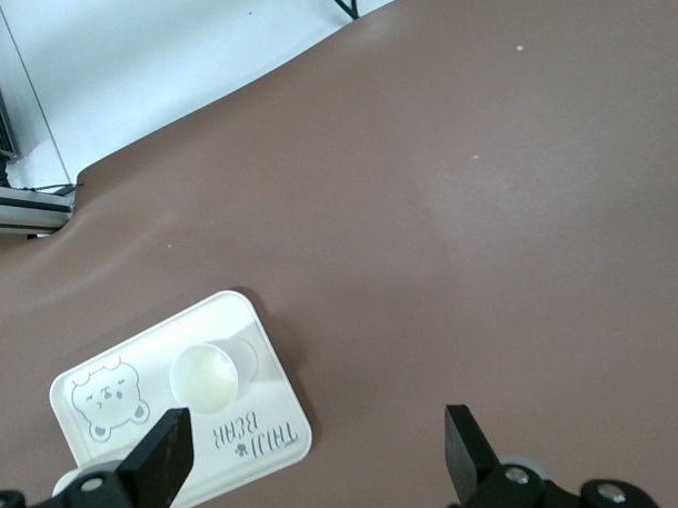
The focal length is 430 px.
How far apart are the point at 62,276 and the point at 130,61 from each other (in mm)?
292

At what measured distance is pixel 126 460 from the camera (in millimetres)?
116

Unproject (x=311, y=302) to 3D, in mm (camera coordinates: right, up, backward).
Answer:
(-32, -58, -511)

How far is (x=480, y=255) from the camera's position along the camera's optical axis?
0.475 meters

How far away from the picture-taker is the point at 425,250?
1.595ft

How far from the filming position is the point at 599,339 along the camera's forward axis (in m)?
0.453

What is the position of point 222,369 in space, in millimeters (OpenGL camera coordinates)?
(-140, -140, -519)

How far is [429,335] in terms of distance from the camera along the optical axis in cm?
48.6

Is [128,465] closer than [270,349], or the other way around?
[128,465]

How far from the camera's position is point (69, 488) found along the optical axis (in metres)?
0.104

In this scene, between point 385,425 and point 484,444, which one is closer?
point 484,444

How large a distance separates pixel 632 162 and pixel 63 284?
698mm

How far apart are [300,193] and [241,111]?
0.409 ft

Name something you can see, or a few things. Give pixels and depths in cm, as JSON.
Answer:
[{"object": "cup", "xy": [206, 378], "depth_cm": 50.6}, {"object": "tray", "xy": [272, 395], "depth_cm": 51.6}]

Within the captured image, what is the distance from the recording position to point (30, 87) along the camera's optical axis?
577 mm

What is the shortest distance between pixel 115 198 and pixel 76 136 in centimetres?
10.2

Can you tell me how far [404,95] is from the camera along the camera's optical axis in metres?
0.489
